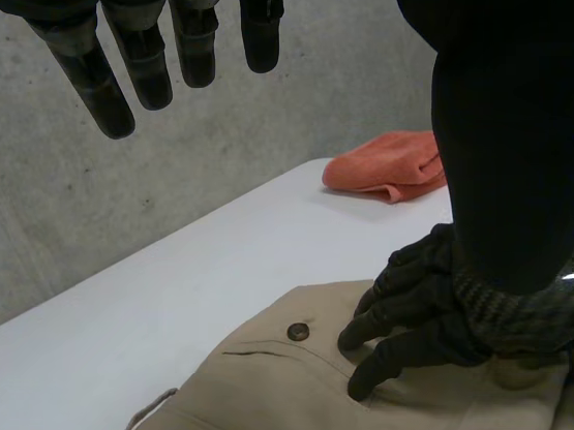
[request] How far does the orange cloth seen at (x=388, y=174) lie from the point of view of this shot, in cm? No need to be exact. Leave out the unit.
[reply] 60
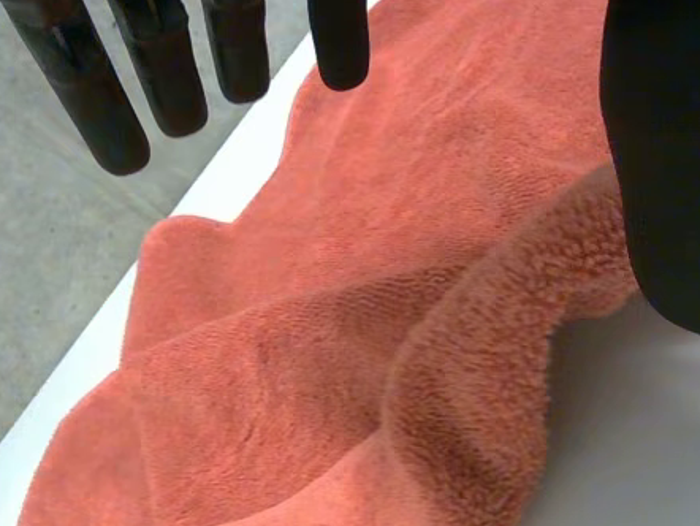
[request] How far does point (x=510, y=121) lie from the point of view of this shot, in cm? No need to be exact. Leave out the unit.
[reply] 27
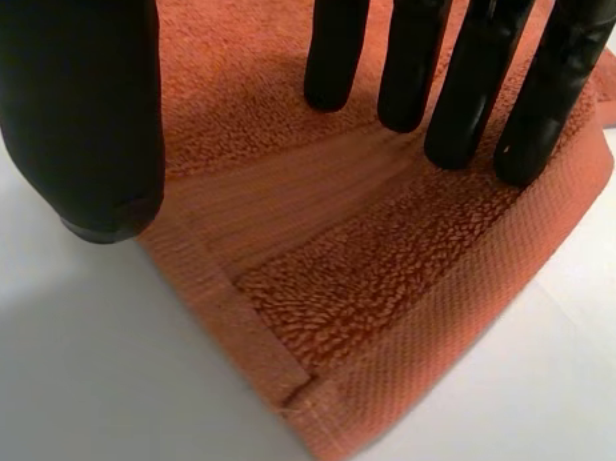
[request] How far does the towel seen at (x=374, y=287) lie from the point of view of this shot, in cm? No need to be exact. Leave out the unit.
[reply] 15
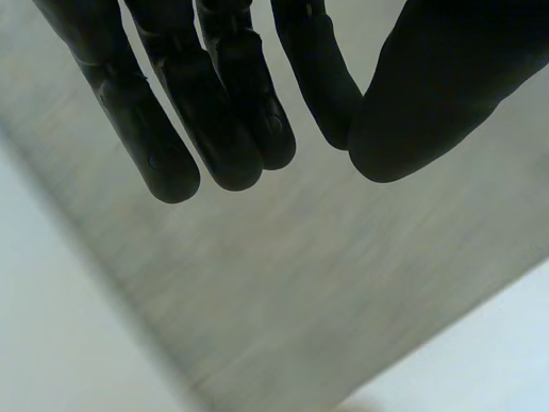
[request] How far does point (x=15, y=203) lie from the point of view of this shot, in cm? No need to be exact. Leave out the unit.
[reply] 55
